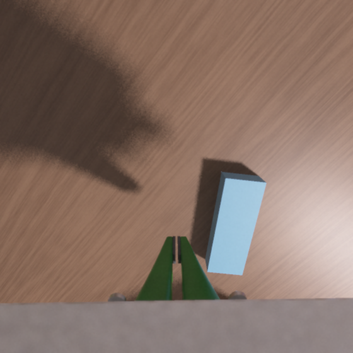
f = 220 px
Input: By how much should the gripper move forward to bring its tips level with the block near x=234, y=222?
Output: 1.4 cm
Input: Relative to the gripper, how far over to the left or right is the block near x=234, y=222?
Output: right: 3.4 cm
